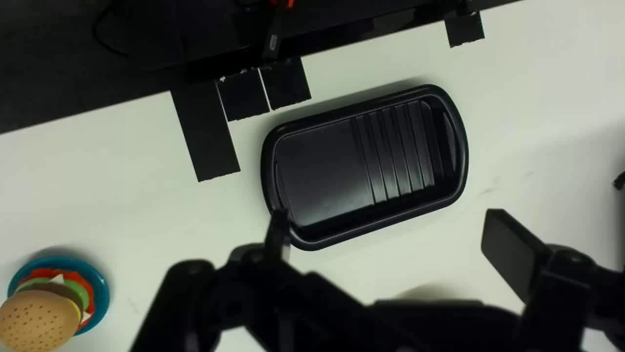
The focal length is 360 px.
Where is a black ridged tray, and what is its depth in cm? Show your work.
Pixel: (363, 166)
Opposite edges: (264, 196), (467, 139)
Size in the image = √((467 − 264)² + (196 − 139)²) = 211 px
True size ≈ 26.6 cm
Depth = focal length × true size / size in the image = 360 × 26.6 / 211 = 45.4 cm
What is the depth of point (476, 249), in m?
0.504
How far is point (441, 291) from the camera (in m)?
0.501
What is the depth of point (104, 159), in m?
0.394
